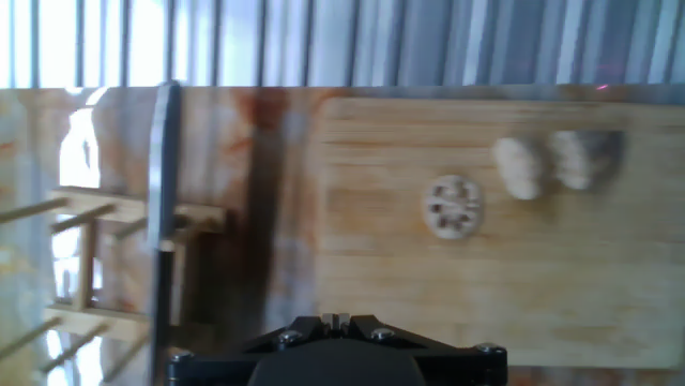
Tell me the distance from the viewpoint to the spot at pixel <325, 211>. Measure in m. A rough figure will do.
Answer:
0.43 metres
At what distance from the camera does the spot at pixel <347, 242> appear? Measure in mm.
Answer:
429 millimetres
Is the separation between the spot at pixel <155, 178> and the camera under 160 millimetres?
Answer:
No
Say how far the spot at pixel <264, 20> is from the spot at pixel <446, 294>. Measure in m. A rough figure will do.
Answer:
0.29 metres
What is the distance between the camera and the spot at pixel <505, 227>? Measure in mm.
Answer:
422 millimetres
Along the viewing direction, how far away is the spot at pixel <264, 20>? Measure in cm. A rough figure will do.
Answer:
42 centimetres
